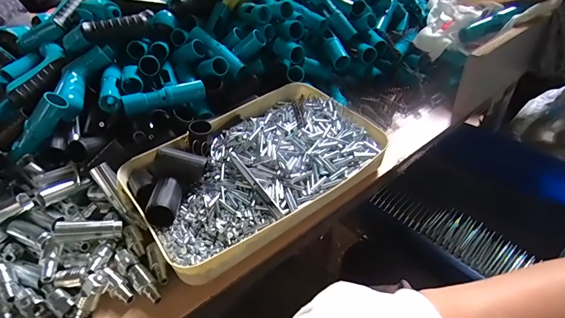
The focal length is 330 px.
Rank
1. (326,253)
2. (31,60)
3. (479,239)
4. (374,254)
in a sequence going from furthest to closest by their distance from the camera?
(326,253) → (374,254) → (479,239) → (31,60)

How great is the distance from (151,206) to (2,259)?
0.205m

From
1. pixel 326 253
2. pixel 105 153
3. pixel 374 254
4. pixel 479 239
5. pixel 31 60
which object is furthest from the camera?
pixel 326 253

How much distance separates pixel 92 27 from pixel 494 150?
75.7cm

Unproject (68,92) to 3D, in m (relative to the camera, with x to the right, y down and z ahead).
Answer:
(-0.308, -0.095, 0.472)

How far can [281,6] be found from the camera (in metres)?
0.562

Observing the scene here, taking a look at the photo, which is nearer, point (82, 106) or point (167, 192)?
point (167, 192)

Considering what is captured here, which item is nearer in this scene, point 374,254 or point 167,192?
point 167,192

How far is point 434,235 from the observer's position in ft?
2.178

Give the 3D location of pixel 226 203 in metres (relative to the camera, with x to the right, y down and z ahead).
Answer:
(-0.067, 0.054, 0.397)

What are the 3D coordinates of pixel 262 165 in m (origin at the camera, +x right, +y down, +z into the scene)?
(-0.026, 0.008, 0.420)

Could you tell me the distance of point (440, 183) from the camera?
0.766 m

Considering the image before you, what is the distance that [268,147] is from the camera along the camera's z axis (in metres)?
0.438

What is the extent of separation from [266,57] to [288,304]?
2.819 ft

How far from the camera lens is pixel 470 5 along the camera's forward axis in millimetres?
588

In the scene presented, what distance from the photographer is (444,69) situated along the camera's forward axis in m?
0.584

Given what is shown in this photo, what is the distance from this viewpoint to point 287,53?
541 millimetres

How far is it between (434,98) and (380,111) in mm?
96

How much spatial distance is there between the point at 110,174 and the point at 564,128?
1051mm

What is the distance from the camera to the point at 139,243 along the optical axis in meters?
0.398

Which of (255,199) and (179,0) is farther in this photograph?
(179,0)

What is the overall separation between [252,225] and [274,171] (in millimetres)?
80

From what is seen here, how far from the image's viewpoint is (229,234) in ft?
1.198
